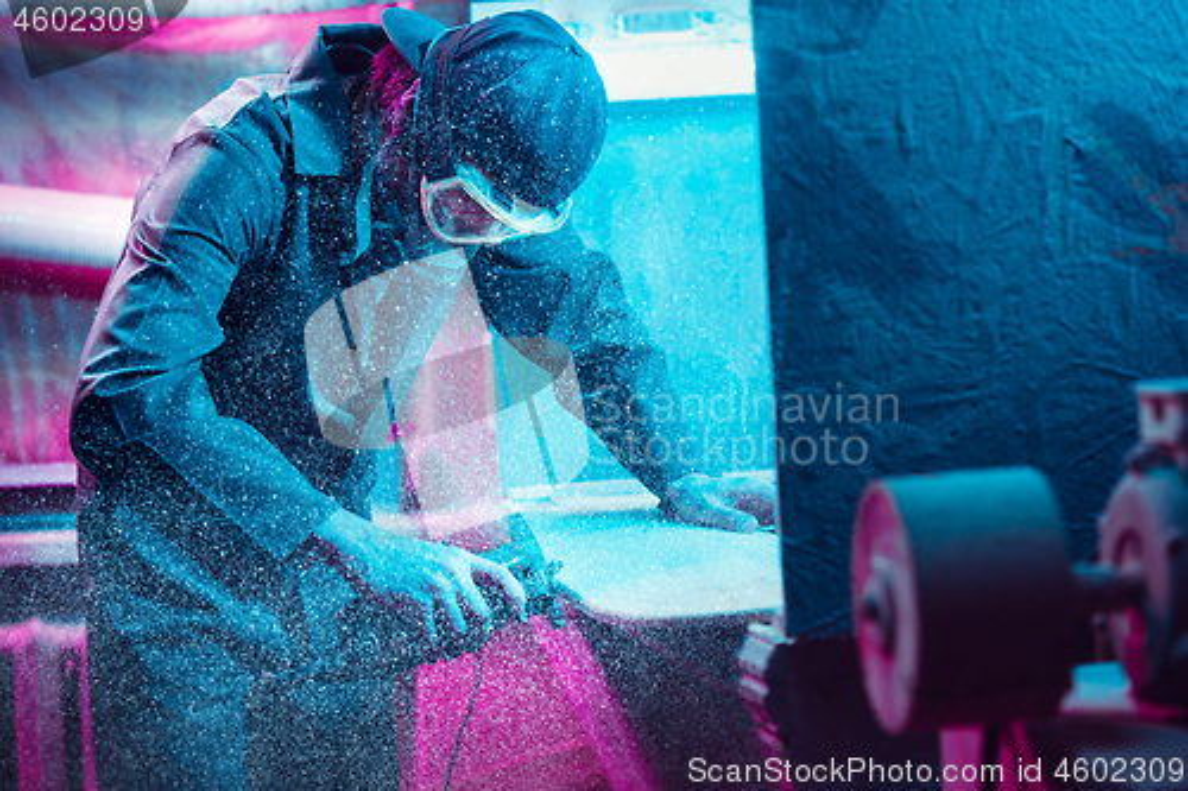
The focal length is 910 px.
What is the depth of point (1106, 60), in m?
0.62
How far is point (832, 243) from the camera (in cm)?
60.4
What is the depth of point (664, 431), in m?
1.16
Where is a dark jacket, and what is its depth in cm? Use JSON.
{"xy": [243, 355], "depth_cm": 100.9}
